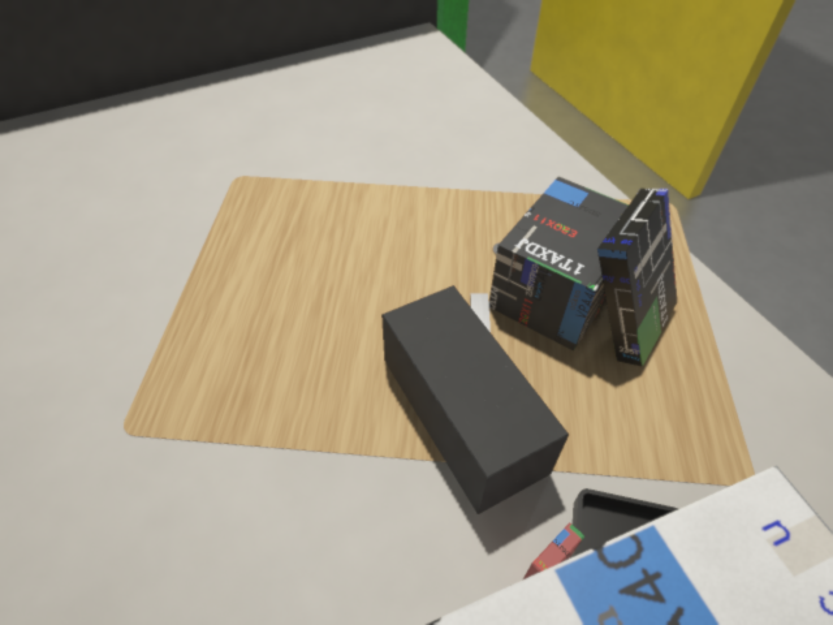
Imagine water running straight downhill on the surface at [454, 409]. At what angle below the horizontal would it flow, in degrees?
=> 1 deg.
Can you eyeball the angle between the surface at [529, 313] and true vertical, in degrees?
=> 0 deg.
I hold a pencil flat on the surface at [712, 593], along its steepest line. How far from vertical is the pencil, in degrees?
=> 90 deg.
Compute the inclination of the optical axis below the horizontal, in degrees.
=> 51 deg.
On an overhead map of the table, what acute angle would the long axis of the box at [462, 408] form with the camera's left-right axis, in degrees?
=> 62 deg.
